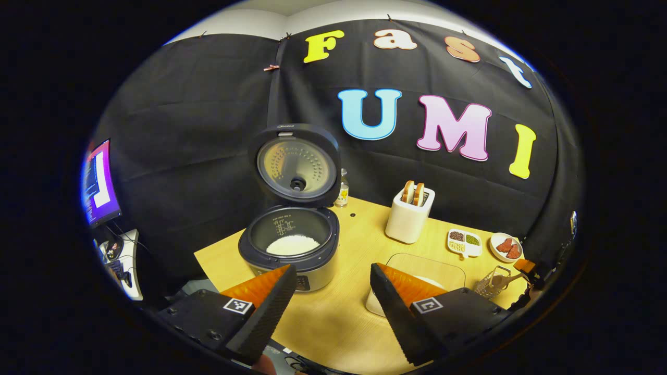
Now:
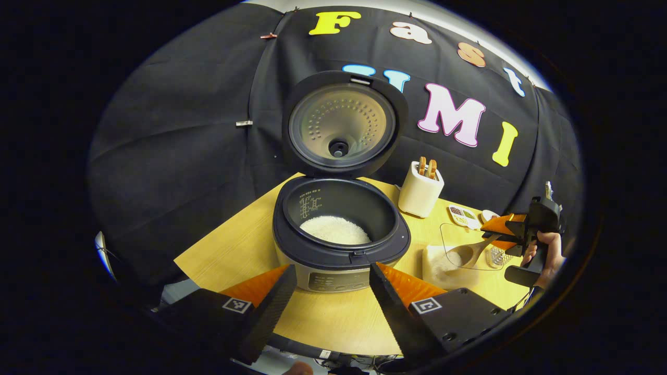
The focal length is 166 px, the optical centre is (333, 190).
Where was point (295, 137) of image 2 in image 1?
[265, 177]
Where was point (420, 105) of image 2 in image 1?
[417, 122]
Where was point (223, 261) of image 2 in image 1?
[223, 258]
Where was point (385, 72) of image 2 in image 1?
[377, 92]
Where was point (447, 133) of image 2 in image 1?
[450, 149]
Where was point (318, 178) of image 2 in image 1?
[289, 207]
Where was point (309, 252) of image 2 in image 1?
[248, 255]
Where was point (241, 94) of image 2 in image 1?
[259, 127]
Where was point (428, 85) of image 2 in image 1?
[422, 98]
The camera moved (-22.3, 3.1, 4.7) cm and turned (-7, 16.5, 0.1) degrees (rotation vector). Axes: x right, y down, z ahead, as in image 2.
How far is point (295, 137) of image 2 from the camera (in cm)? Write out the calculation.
Match in image 1: (265, 177)
Lens distortion: too large to triangulate
Depth ≈ 30.3 cm
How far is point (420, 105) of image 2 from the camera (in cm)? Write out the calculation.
Match in image 1: (417, 122)
Lens distortion: too large to triangulate
Depth ≈ 61.4 cm
